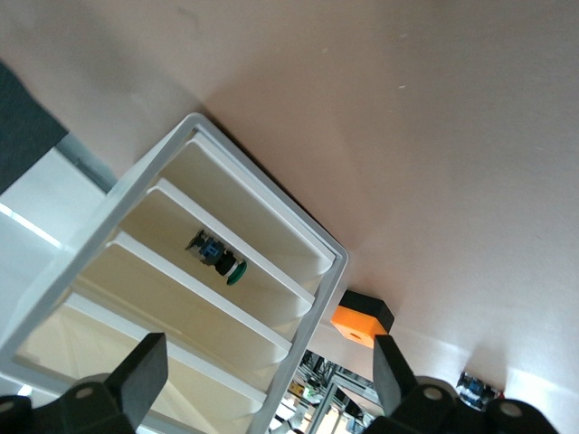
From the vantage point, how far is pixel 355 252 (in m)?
0.489

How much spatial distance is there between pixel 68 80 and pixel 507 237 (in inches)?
22.86

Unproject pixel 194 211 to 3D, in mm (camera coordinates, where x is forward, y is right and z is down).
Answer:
(375, -104, -10)

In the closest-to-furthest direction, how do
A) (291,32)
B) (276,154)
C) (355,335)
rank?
(291,32) < (276,154) < (355,335)

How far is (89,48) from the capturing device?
15.65 inches

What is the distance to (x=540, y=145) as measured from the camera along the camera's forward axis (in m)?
0.222

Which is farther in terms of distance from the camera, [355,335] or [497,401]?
[355,335]

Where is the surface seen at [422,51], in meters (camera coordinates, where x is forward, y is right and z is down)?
(0.211, 0.079, -0.103)

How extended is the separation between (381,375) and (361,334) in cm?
46.5

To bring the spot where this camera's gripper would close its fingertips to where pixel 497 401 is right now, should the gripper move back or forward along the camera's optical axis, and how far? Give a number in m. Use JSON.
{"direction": "back", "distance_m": 0.063}

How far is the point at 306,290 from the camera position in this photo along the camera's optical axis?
1.506 ft

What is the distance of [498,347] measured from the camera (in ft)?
1.646

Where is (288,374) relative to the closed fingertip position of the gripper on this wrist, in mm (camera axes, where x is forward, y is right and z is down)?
(268, 5, 128)

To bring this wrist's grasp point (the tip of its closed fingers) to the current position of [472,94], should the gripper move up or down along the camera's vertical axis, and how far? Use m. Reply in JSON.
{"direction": "up", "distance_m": 0.141}

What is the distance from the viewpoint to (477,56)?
0.198 metres

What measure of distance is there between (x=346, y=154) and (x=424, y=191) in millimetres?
78

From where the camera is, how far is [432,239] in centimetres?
36.7

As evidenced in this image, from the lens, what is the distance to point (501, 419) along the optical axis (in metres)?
0.092

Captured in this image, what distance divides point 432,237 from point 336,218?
11.9 centimetres

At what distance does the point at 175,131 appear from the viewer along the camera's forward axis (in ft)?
1.199

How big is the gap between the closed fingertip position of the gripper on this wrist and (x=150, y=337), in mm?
54

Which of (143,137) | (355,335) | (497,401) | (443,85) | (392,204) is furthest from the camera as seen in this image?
(355,335)

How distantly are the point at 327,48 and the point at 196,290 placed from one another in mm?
263

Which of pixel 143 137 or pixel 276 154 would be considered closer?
pixel 276 154

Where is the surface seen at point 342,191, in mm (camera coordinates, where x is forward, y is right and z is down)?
(379, 54, -32)

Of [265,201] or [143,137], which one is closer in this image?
[265,201]
